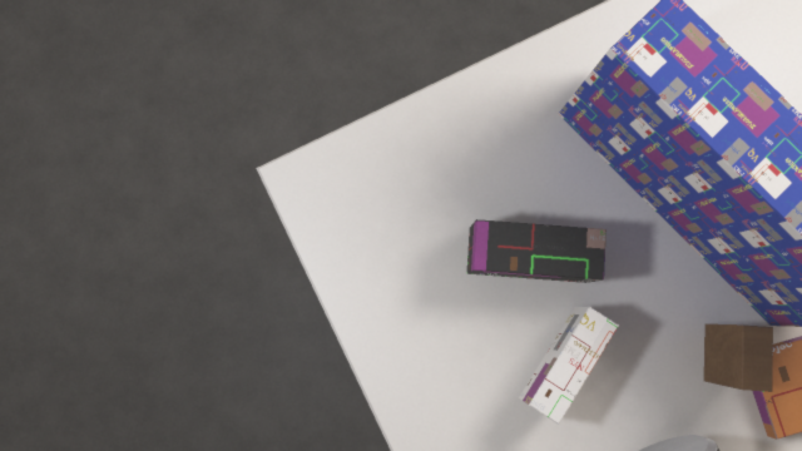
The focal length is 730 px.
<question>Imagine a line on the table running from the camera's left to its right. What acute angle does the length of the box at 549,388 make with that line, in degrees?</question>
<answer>57</answer>
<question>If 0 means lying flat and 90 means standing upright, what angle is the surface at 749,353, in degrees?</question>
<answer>1</answer>
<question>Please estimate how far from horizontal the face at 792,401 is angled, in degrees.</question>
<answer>0</answer>
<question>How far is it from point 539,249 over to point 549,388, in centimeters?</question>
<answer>9.8</answer>
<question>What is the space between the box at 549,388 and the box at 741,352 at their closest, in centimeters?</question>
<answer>7.9</answer>
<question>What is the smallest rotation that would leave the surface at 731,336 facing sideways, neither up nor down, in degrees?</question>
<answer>0</answer>
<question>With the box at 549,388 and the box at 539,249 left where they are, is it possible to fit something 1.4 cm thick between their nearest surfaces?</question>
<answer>yes</answer>
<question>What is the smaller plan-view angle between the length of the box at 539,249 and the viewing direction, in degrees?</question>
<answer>86</answer>
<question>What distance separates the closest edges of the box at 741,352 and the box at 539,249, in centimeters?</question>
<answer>9.6</answer>
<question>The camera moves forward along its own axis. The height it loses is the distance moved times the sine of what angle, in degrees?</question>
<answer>83</answer>
